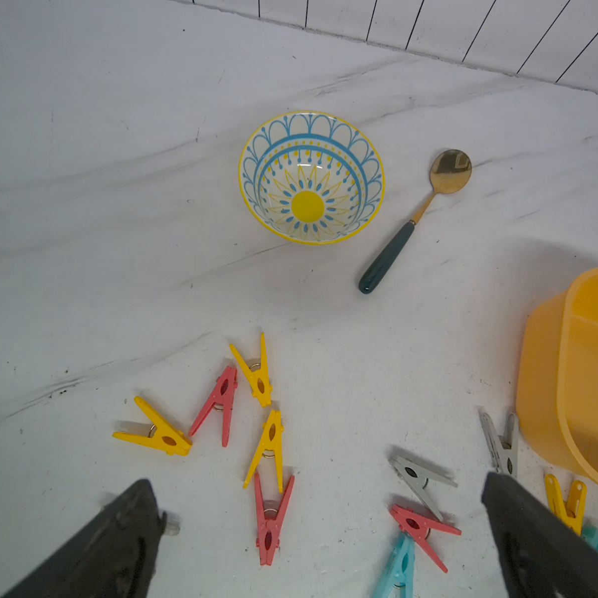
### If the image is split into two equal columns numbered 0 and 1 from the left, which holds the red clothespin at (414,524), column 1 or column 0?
column 1

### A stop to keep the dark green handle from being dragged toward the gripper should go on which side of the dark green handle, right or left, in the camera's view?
left

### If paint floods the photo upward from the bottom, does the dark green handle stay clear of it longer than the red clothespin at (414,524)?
yes

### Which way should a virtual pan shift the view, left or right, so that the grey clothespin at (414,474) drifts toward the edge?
left

